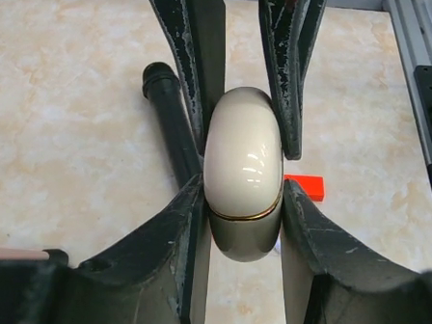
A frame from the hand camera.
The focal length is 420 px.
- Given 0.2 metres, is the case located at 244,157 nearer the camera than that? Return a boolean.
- True
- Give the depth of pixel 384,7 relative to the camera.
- About 72.8 centimetres.
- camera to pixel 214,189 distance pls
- About 11.4 centimetres.
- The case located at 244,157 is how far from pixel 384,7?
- About 73.8 centimetres.
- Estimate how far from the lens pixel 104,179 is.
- About 49.2 centimetres.
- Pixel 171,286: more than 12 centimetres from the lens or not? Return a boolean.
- False
